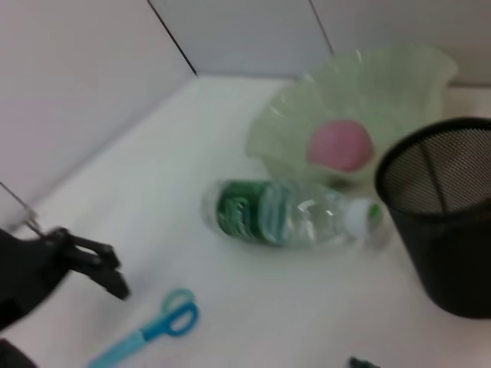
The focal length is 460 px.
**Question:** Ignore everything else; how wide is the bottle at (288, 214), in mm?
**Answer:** 58 millimetres

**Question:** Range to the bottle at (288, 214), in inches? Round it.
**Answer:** 15 inches

